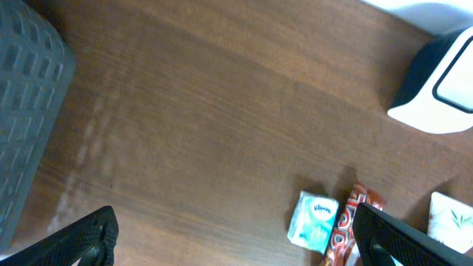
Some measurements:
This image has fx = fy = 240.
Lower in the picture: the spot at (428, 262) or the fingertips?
The spot at (428, 262)

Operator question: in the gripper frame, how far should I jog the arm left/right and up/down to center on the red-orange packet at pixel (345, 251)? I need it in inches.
Right 6 in / down 9 in

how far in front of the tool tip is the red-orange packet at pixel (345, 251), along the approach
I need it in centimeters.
16 cm

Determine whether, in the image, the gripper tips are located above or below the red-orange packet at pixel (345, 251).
Above

